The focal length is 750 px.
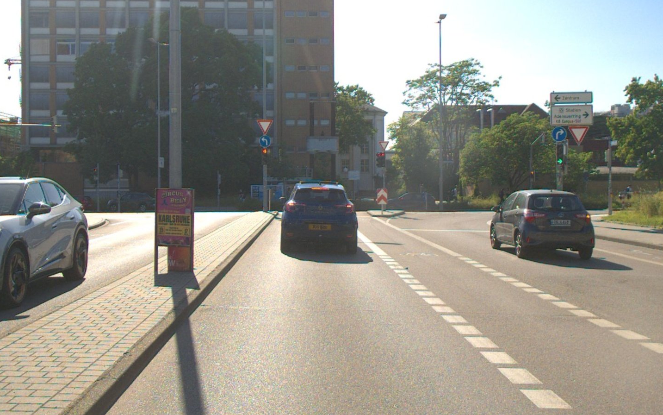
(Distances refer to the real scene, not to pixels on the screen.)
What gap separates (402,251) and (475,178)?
53867mm

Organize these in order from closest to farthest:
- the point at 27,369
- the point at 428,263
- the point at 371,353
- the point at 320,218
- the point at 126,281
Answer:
the point at 27,369
the point at 371,353
the point at 126,281
the point at 428,263
the point at 320,218

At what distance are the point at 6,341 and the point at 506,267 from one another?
414 inches

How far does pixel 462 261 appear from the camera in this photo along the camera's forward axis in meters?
15.9

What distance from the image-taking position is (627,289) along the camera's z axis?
11966 mm

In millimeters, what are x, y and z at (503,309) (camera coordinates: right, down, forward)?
(2246, 1270, 9863)

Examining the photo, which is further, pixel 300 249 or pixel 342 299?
pixel 300 249

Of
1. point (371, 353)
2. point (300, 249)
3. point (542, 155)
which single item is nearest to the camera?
point (371, 353)

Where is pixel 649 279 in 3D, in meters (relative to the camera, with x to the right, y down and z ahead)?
(5.60, 1.21, 13.33)

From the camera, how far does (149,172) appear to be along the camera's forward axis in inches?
2951

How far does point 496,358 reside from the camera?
7063 millimetres

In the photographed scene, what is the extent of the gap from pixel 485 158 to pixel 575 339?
63206 millimetres

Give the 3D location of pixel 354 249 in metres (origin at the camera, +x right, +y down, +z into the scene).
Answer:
(0.53, 0.92, 17.10)

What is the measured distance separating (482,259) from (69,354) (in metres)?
11.6

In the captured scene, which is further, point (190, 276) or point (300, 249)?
point (300, 249)

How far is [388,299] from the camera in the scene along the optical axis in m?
10.4

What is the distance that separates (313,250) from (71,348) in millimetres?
11507

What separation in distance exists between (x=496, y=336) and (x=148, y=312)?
3758mm

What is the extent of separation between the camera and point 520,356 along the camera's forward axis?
7055mm

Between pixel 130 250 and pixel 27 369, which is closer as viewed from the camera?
pixel 27 369

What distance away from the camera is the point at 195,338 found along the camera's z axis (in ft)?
24.6

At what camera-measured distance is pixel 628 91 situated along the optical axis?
72.6m

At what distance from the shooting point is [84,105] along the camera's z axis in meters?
74.5
